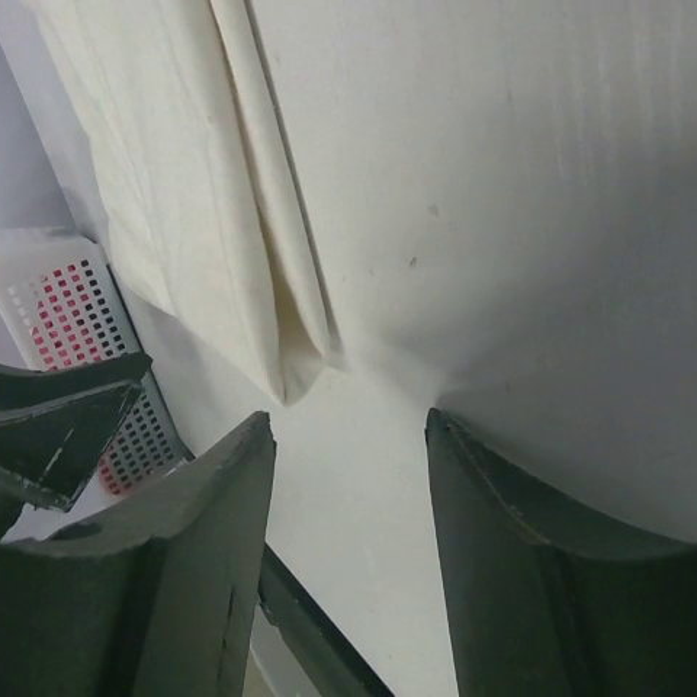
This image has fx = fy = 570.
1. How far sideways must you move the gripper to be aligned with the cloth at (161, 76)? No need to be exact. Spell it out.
Left by sixty-three millimetres
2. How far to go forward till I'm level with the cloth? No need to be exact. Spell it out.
One hundred nine millimetres
